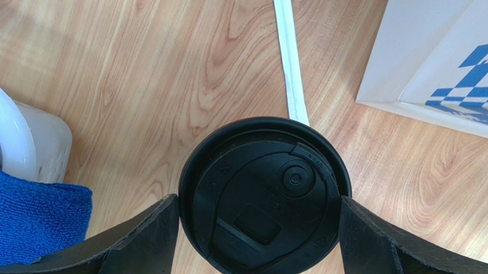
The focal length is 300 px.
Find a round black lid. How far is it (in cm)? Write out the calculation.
Position in the image: (265, 179)
Edges: (180, 200), (340, 200)
Size in pixels = 340 − 180 = 160 px
Real size ≈ 7.7 cm
Distance from the camera = focal length × real size / size in pixels = 300 × 7.7 / 160 = 14.4 cm
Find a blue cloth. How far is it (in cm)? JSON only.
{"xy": [25, 217], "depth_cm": 12.9}
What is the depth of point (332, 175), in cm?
14.0
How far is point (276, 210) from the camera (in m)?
0.142
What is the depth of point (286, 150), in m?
0.135
